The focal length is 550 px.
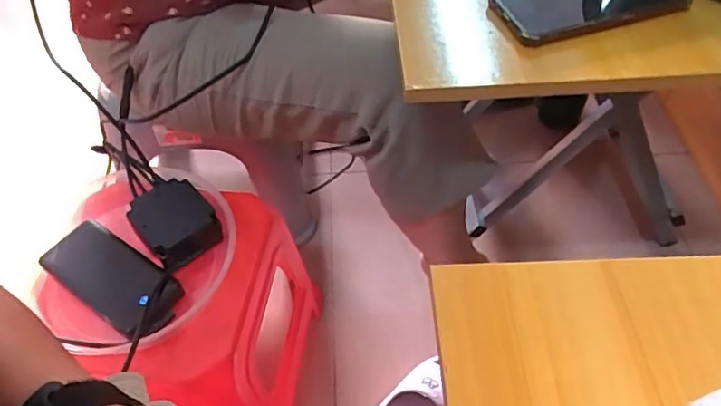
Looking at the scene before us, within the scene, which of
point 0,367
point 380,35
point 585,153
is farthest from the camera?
point 585,153

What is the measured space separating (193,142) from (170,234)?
0.20m

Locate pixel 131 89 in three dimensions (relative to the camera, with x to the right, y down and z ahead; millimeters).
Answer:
(-260, -129, 626)

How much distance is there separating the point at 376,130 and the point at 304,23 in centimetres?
14.2

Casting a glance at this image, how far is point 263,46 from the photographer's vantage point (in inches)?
22.24

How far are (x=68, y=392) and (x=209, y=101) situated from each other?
397 millimetres

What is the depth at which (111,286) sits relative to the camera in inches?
22.01

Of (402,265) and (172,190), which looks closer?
(172,190)

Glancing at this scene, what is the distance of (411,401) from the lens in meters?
0.74

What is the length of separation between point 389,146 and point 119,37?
1.032ft

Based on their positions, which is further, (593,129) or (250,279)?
(593,129)

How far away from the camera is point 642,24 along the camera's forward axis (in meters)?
0.48

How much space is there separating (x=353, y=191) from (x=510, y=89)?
620 mm

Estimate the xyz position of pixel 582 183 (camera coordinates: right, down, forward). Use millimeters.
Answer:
(414, -36, 1026)

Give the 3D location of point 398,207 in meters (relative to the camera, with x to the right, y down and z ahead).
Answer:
(0.044, 0.005, 0.644)

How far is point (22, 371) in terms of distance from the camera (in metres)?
0.26

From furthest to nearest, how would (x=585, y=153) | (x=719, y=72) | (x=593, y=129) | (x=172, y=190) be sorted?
1. (x=585, y=153)
2. (x=593, y=129)
3. (x=172, y=190)
4. (x=719, y=72)

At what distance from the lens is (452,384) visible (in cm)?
28.9

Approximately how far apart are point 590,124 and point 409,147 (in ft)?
1.06

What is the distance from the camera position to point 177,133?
0.72 metres

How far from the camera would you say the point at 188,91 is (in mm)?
584

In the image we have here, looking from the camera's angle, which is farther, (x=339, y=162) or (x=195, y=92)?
(x=339, y=162)

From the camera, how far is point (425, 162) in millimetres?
570
